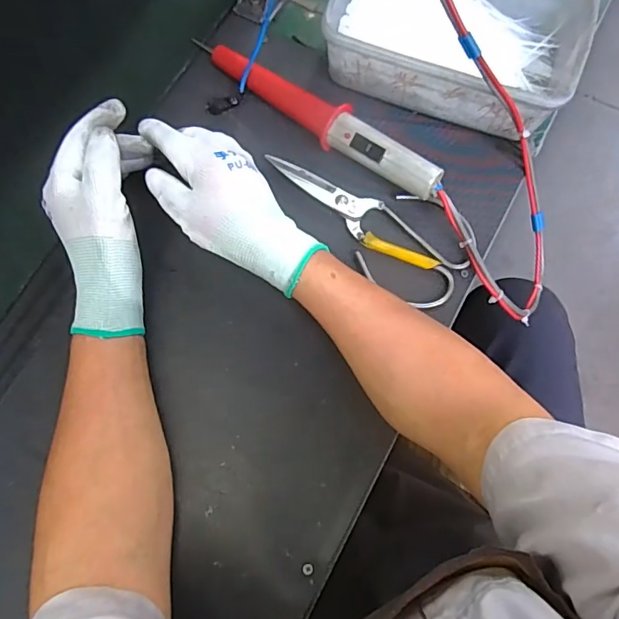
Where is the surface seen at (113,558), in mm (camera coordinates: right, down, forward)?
(-130, 164, 320)

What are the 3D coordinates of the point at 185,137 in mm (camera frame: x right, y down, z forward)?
(-99, -137, 385)

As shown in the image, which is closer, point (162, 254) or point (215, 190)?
point (215, 190)

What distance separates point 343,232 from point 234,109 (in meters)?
0.164

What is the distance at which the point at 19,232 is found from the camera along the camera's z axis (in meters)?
0.436

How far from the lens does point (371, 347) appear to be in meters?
0.359

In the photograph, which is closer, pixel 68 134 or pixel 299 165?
pixel 68 134

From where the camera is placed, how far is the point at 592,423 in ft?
3.660

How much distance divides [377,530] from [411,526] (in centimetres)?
3.6

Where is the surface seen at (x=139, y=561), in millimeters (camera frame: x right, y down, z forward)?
(-115, 171, 328)

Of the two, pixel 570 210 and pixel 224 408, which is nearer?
pixel 224 408

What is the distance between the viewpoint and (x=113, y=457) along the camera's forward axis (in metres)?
0.337

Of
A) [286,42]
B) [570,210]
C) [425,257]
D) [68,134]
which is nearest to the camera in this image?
[68,134]

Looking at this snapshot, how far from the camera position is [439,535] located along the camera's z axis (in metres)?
0.488

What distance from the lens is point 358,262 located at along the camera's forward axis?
1.400 feet

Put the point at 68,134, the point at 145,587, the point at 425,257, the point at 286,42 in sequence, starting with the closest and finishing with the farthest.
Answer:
the point at 145,587
the point at 68,134
the point at 425,257
the point at 286,42

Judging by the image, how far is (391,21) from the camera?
0.462m

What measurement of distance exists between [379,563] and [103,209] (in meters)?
0.412

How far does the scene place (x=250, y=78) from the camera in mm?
456

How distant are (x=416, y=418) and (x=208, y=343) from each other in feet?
0.597

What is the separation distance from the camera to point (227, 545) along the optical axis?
37.2 cm

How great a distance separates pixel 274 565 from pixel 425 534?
19.1 cm

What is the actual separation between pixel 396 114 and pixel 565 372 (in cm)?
33.9
